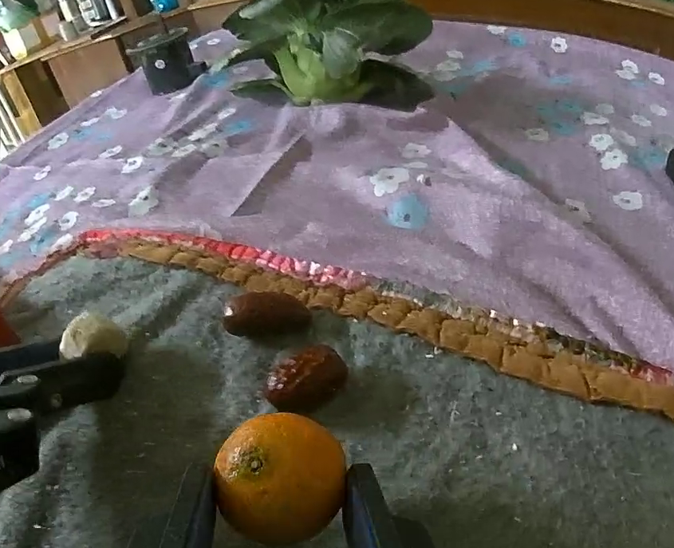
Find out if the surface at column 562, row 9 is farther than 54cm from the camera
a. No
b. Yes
b
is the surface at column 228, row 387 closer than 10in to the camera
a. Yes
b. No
a
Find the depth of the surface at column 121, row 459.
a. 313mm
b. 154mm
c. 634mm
b
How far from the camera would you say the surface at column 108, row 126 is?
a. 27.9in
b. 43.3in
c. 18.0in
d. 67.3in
c
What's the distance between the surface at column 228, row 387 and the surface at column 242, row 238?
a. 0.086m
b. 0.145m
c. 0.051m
a
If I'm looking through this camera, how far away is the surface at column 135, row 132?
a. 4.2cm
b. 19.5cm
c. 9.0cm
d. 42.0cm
d
